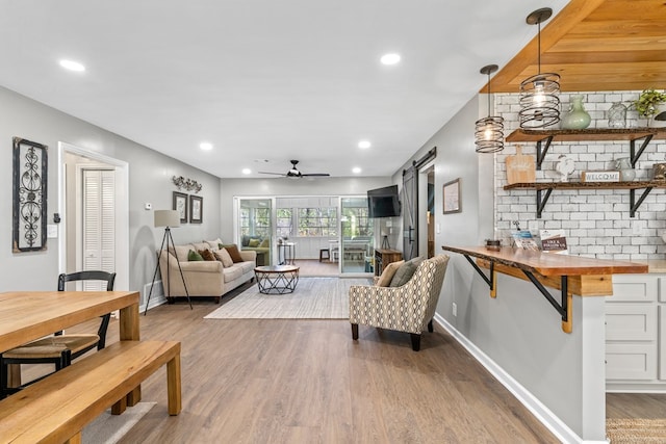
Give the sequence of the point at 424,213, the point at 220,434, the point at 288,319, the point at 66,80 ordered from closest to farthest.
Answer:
the point at 220,434 → the point at 66,80 → the point at 288,319 → the point at 424,213

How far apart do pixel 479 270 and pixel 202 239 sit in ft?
18.4

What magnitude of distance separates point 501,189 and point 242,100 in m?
2.47

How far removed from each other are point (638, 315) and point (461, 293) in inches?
53.7

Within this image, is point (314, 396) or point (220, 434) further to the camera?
point (314, 396)

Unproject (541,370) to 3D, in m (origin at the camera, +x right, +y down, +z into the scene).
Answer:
(1.30, 0.93, 1.98)

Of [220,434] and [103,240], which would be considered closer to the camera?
[220,434]

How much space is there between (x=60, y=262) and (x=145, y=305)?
5.53 ft

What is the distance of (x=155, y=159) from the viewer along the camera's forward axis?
500 centimetres

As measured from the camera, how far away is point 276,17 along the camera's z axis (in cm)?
182

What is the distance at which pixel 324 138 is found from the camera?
170 inches

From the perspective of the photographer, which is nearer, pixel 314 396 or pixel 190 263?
pixel 314 396

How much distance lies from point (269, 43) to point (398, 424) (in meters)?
2.54

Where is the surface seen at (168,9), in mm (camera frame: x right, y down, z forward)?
(-908, -1169, 1748)

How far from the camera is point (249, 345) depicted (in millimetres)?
3250

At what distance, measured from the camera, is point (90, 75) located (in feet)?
8.19

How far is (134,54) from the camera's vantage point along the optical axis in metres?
2.19

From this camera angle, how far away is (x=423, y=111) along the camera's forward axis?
10.9 feet

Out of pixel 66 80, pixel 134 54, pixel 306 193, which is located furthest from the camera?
pixel 306 193

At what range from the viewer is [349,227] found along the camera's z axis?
7.65 m

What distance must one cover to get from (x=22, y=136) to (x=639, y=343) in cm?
522

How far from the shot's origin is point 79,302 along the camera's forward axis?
6.13ft

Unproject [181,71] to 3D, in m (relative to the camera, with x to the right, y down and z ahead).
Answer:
(-1.16, -1.15, 2.43)
